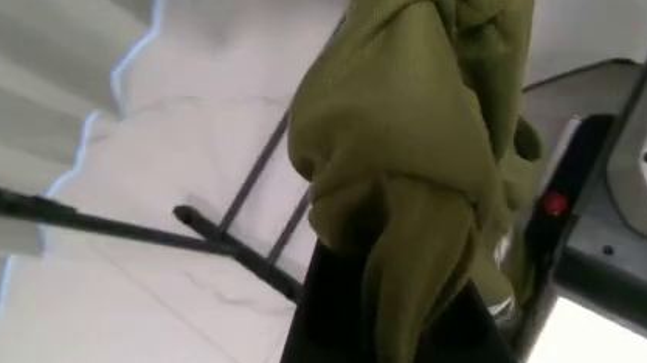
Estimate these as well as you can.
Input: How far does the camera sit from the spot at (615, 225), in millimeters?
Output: Roughly 316 mm.
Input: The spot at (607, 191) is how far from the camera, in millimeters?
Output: Roughly 323 mm from the viewpoint.
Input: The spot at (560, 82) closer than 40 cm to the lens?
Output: no
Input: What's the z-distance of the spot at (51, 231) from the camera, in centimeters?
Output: The spot at (51, 231) sits about 131.7 cm away.
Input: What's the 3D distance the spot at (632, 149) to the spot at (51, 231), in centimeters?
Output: Looks like 136.1 cm.
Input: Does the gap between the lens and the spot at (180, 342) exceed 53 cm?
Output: yes
